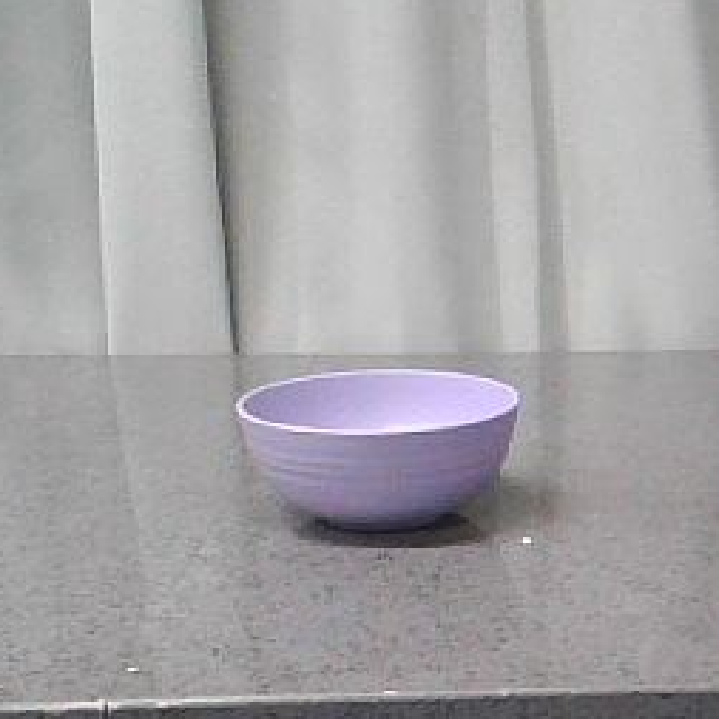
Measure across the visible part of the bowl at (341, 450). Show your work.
True size ≈ 11.7 cm
Edge pixels: (248, 450), (507, 450)
Apparent size = 507 − 248 = 259 px
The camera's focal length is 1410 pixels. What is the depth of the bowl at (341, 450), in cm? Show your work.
Depth = focal length × true size / apparent size = 1410 × 11.7 / 259 = 63.7 cm
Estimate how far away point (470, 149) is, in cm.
107.4
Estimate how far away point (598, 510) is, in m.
0.69
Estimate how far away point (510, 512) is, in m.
0.69
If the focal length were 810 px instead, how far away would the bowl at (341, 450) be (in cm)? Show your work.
Depth = focal length × true size / apparent size = 810 × 11.7 / 259 = 36.6 cm
